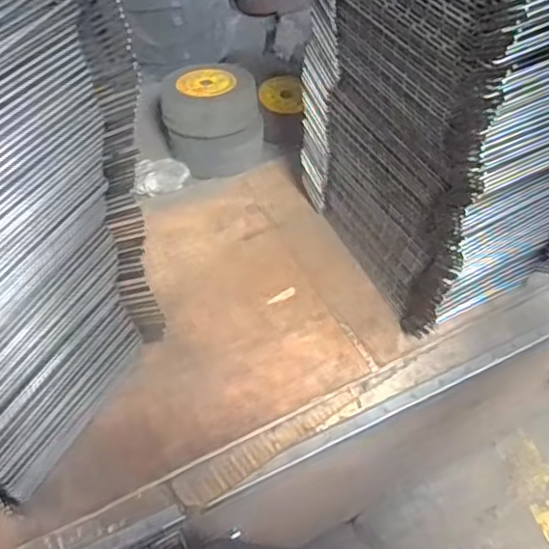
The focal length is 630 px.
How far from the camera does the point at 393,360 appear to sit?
749 millimetres

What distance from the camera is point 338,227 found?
0.849 m

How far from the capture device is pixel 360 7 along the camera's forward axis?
590 mm

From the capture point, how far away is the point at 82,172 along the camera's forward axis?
0.474 meters

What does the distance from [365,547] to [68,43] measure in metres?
0.939

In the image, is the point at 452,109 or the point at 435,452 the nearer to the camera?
the point at 452,109

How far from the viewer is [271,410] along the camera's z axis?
708 mm

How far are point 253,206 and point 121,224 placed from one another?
0.352 m

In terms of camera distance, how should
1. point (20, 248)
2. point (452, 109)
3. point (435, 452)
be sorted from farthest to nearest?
point (435, 452) > point (452, 109) > point (20, 248)

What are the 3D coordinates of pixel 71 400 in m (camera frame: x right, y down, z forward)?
(-0.198, 0.121, 0.648)

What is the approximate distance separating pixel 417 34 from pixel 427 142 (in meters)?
0.106

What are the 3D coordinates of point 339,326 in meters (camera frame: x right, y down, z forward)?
(0.080, 0.060, 0.772)

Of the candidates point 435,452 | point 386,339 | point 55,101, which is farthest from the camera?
point 435,452

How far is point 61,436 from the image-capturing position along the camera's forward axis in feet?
2.163

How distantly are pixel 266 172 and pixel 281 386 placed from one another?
34.6 centimetres

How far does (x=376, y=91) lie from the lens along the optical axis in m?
0.635

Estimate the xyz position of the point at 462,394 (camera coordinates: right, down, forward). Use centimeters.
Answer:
(35.9, 22.1, 120.2)

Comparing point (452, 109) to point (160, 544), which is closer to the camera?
point (452, 109)

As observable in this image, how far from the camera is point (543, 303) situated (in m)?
0.818

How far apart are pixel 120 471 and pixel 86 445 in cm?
4.7

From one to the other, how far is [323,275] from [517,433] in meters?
0.623

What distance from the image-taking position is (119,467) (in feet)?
2.190
